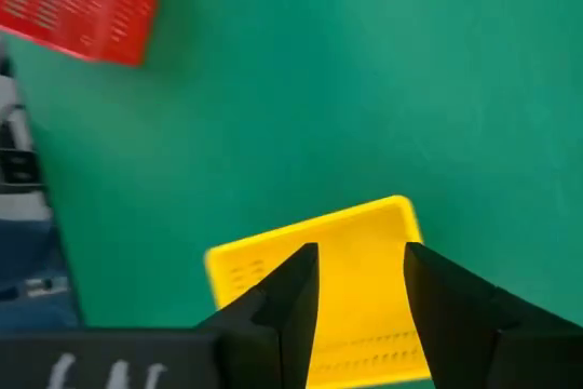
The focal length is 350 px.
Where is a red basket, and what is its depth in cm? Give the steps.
Pixel: (113, 21)
Endpoints: (11, 32), (147, 32)
Span in pixels = 147 - 11 = 136 px
Real span ≈ 13.1 cm
Distance = focal length × real span / span in pixels = 350 × 13.1 / 136 = 33.7 cm
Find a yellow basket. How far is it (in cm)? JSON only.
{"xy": [367, 350], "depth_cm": 25.7}
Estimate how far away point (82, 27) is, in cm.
37.2
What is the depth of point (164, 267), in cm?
34.8
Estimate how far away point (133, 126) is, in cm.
35.6
